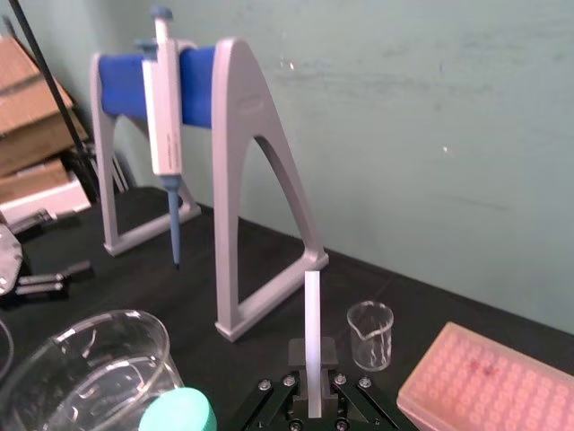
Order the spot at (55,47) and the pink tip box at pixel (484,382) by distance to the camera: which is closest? The pink tip box at pixel (484,382) is closer to the camera.
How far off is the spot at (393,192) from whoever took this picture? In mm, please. Estimated at 692 millimetres.
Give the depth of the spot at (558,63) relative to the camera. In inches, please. It's roughly 17.3 inches from the lens.
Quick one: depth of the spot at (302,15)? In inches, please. The depth is 25.3 inches.
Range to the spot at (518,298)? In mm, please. It's 621 millimetres away.
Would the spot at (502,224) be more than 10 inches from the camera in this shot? yes
